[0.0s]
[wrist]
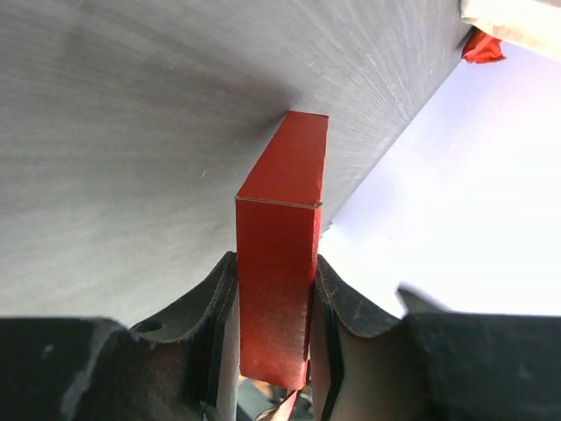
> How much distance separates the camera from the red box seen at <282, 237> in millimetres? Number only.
105
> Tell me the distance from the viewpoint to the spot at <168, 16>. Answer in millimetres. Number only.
98
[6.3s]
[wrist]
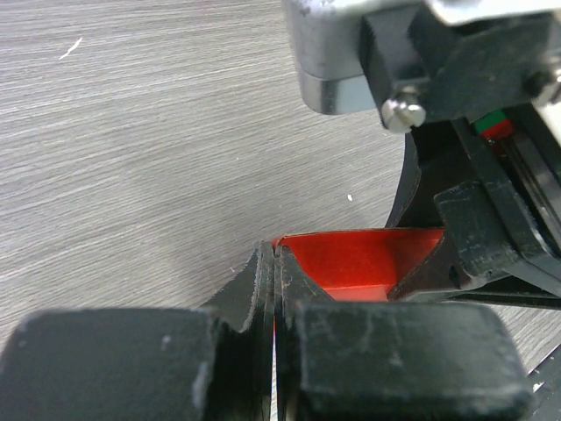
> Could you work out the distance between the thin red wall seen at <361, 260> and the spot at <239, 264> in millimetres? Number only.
95
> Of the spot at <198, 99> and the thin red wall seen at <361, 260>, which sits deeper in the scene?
spot at <198, 99>
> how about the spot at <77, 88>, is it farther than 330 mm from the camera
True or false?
False
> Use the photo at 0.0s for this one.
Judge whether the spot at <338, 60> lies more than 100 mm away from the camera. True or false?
True
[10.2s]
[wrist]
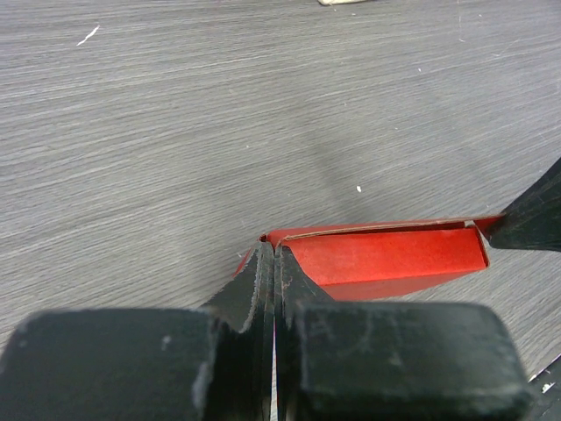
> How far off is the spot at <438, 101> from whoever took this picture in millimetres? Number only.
351
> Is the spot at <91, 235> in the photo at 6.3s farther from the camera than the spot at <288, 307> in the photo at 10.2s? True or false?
True
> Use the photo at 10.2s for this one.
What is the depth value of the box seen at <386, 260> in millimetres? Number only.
169
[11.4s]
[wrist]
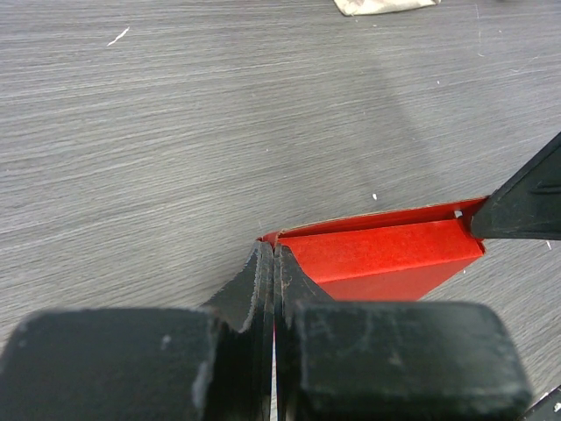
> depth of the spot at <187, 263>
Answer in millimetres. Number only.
220
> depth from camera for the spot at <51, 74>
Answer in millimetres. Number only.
239
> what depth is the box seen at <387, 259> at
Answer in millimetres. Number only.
174
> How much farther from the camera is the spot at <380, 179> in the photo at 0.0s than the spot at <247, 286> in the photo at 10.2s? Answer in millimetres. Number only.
693
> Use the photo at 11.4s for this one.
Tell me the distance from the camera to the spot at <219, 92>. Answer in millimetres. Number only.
276
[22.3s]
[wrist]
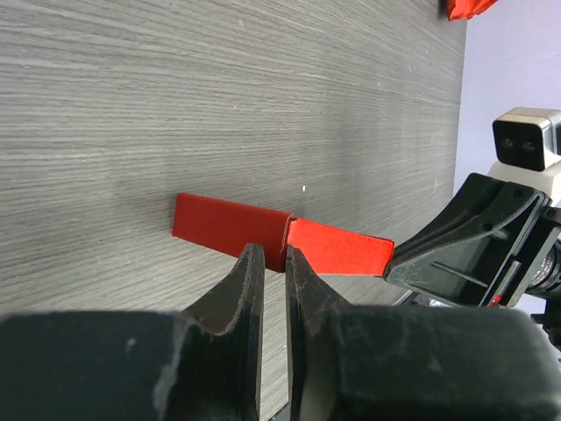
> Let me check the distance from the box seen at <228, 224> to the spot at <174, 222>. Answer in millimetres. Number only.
39
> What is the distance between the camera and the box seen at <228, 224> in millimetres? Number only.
169
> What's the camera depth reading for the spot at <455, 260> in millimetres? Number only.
248
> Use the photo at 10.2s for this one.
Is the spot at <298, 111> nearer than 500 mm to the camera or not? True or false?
True
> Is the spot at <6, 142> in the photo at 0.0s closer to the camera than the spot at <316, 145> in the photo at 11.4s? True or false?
True
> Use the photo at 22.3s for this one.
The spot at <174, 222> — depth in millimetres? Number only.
190
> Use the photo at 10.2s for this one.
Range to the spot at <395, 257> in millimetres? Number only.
171
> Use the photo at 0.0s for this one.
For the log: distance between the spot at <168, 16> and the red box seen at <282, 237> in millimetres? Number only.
72
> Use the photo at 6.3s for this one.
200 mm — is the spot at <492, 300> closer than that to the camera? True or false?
True
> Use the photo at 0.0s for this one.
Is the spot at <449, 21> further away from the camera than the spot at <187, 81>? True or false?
True
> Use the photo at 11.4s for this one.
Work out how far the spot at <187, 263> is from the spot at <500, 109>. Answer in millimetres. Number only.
372
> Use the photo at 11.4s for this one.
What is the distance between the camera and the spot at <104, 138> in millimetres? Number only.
234
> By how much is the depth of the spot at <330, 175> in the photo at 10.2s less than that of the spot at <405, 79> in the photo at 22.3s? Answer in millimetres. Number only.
150
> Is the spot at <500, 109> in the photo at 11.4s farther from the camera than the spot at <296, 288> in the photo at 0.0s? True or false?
True
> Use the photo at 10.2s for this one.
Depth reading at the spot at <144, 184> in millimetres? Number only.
230
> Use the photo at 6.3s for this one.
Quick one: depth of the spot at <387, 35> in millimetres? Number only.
47
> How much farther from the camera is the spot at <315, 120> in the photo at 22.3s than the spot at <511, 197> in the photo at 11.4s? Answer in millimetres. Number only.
118
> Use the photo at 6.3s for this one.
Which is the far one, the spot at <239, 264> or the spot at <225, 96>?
spot at <225, 96>
